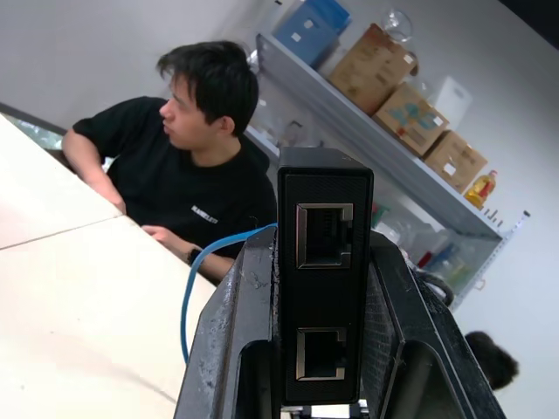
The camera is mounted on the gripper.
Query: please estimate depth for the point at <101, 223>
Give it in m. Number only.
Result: 0.542
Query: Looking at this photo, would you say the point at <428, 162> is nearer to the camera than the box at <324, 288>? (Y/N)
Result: N
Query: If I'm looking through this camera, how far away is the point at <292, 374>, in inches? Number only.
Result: 3.1
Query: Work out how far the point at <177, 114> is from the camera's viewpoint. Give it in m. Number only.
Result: 0.811
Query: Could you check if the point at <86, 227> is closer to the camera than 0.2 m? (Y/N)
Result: N
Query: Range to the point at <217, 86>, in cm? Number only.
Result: 77.2
